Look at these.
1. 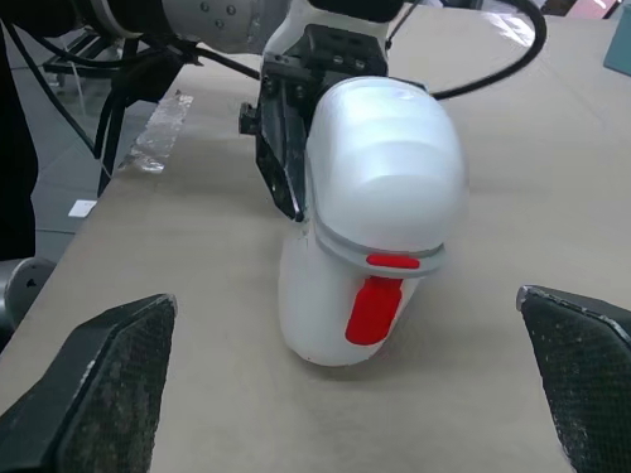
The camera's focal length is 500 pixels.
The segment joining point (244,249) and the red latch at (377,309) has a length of 0.120 m.
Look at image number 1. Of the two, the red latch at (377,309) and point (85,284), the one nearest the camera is the red latch at (377,309).
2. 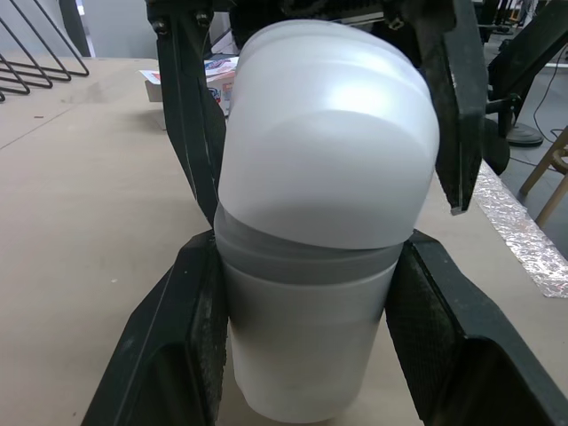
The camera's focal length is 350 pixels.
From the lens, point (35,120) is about 0.328 m away.
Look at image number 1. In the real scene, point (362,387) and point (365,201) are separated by 0.089 m, point to point.
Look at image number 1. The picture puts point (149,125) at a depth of 0.369 m.
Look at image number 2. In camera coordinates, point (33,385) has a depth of 0.119 m.
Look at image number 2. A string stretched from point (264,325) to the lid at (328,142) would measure 0.043 m.
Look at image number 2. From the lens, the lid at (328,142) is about 0.060 m away.
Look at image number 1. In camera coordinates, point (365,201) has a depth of 0.143 m.
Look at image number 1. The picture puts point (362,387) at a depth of 0.198 m.
